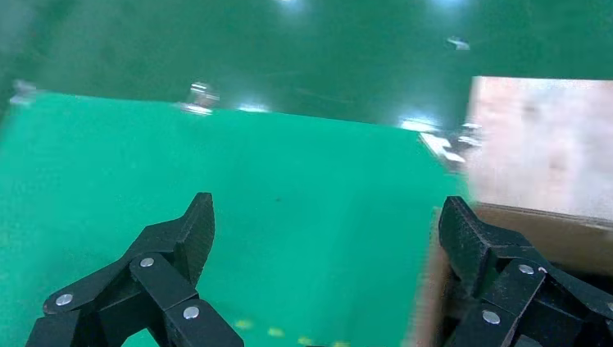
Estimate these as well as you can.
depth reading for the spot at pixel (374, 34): 61 cm
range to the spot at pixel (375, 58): 60 cm
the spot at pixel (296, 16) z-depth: 69 cm
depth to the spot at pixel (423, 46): 57 cm
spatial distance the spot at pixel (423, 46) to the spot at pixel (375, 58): 8 cm
